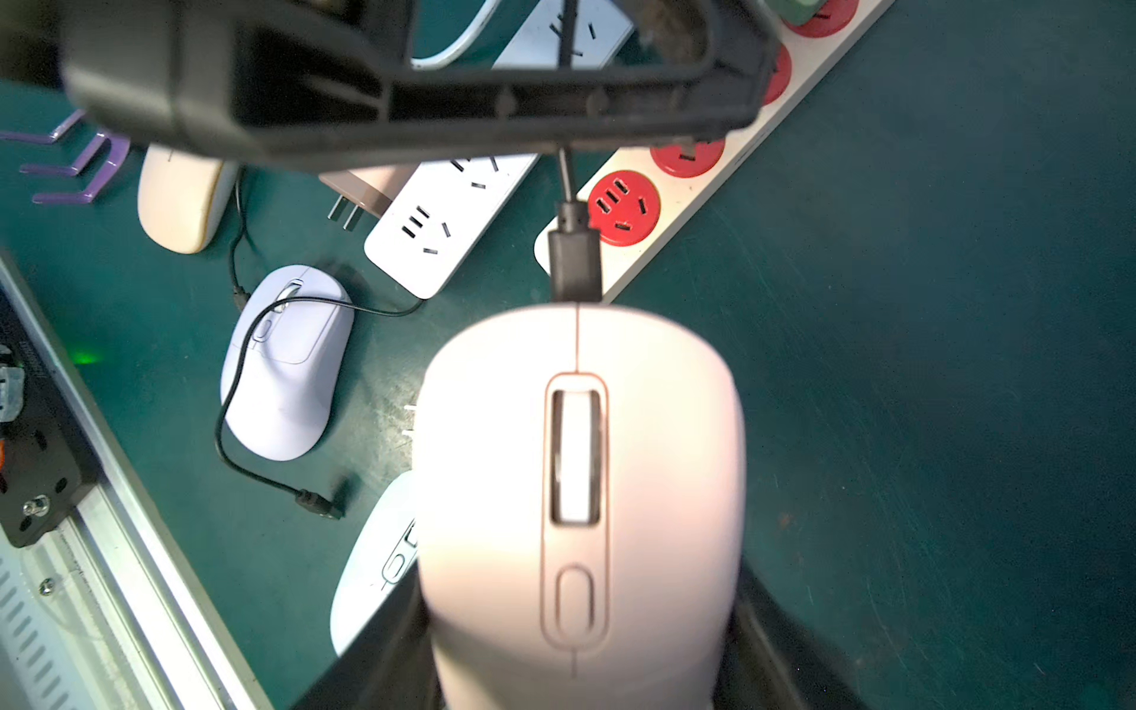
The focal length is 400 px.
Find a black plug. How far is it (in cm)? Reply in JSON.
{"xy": [313, 501], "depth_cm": 22.3}
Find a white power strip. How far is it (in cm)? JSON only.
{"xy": [451, 198], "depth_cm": 21.4}
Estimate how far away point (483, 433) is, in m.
0.066
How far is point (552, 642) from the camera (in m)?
0.063
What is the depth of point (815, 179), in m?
0.218
